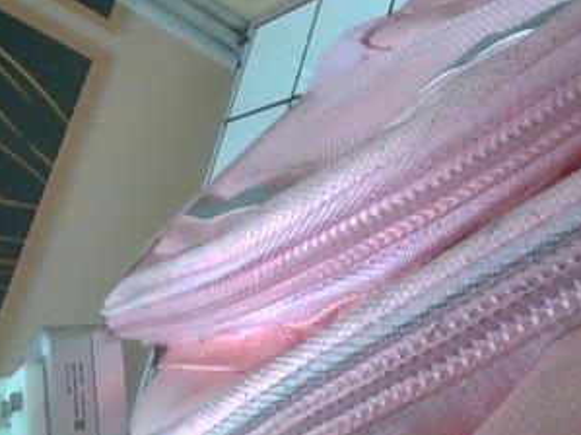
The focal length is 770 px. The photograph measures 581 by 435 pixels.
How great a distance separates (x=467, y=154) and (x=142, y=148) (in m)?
0.686

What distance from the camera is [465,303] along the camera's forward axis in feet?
0.274

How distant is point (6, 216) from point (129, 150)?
0.437 feet

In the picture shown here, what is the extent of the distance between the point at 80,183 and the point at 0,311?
5.41 inches

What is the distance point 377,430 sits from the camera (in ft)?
0.291

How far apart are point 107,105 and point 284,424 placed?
0.687 metres

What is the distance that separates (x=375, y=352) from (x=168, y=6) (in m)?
0.731

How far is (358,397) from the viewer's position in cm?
8.8

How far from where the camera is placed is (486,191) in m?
0.094

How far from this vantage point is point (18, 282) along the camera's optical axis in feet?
2.227

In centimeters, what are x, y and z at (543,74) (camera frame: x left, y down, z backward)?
(-3.1, -1.7, -9.5)

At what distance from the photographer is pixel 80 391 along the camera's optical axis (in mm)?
226

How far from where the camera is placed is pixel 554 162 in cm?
9.3

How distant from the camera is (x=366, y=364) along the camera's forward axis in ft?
0.287

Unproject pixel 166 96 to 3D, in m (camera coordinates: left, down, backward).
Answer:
(0.123, -0.119, -0.778)

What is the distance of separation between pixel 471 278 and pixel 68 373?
0.559 ft

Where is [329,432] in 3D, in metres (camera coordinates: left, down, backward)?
(-0.005, 0.026, -0.090)

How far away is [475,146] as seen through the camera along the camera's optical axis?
0.310 feet
